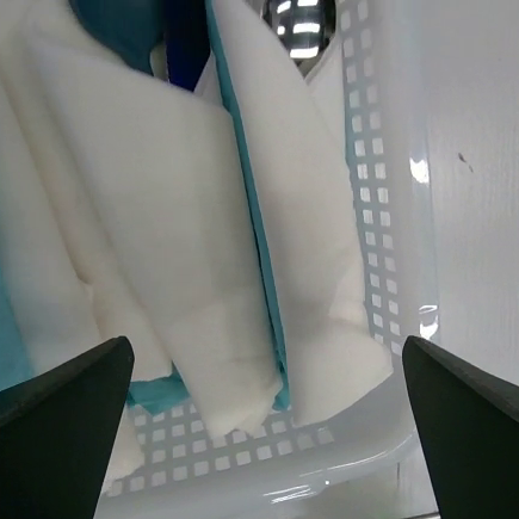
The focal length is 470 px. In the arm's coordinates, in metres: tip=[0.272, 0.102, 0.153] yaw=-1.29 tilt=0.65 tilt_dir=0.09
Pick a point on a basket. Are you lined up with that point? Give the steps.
Basket: at (198, 477)
Going straight down, the gripper lands at: (249, 303)
Error right in the image ≈ -0.025 m
Error up in the image ≈ -0.079 m
Image right, in the arm's axes = (cos(yaw), sin(yaw)) = (cos(-1.29), sin(-1.29)) = (0.277, -0.961)
Image up, in the arm's axes = (-sin(yaw), cos(yaw)) = (0.961, 0.277)
Move = error right × image right + error up × image up = -0.025 × (0.277, -0.961) + (-0.079) × (0.961, 0.277) = (-0.083, 0.002) m
New position = tip + move = (0.272, 0.102) + (-0.083, 0.002) = (0.189, 0.104) m
Length of the move = √((-0.083)² + 0.002²) = 0.083 m
Lined up (within 0.02 m)? 0.083 ≥ 0.02, so no
